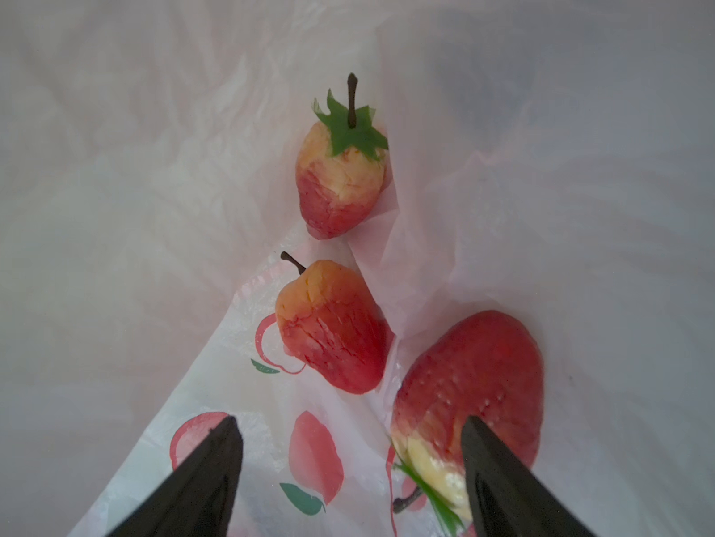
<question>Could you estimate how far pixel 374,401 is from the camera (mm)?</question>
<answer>Maybe 185 mm.</answer>
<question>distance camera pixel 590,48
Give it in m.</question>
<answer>It's 0.13 m away.</answer>
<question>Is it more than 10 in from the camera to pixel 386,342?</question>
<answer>no</answer>
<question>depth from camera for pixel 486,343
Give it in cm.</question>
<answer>Looks like 13 cm.</answer>
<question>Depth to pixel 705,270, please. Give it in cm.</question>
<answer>Pixel 705,270 sits about 11 cm away.</answer>
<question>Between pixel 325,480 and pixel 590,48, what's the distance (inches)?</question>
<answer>I get 10 in.</answer>
